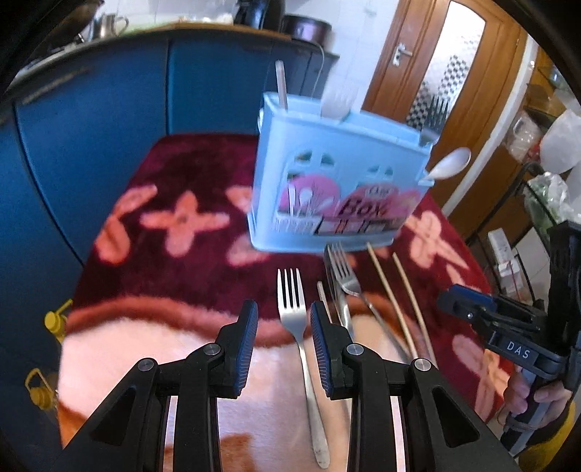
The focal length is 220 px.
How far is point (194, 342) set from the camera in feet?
0.49

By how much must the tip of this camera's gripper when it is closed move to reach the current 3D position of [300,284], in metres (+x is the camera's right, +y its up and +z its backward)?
(0.013, 0.003, -0.068)

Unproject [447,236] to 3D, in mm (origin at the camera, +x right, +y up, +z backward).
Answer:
(289, 21, -328)

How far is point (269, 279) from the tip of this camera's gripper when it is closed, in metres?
0.07

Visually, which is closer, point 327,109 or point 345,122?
point 327,109

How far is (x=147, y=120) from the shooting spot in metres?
0.41

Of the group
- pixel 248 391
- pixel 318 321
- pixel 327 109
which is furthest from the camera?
pixel 327 109

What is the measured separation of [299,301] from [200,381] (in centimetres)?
13.6

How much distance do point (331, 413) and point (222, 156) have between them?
36.6 centimetres

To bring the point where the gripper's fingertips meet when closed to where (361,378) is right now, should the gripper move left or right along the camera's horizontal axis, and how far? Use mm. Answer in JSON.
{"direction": "right", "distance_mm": 24}

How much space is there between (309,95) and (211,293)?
4.490 feet

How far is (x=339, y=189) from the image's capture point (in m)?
0.18

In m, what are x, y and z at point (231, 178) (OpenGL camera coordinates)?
(-0.077, 0.099, -0.300)

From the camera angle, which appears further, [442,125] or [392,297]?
[442,125]

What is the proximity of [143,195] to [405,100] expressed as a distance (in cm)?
154.4

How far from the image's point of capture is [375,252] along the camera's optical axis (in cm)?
26.0

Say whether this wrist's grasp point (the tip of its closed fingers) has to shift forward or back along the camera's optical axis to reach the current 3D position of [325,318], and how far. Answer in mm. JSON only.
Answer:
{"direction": "back", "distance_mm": 34}

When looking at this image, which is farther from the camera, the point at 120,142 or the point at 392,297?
the point at 120,142

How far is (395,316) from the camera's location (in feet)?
0.66

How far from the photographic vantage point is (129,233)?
20.4 cm

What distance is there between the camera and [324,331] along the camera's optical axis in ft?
0.29

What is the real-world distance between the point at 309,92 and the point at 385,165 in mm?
1269

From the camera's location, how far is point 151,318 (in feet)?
0.49

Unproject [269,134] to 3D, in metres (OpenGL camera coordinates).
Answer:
(-0.012, 0.083, -0.148)

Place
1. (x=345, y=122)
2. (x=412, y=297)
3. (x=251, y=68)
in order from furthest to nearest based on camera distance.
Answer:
(x=251, y=68)
(x=412, y=297)
(x=345, y=122)

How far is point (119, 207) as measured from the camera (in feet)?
0.74

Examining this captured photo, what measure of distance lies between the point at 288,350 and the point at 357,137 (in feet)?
0.55
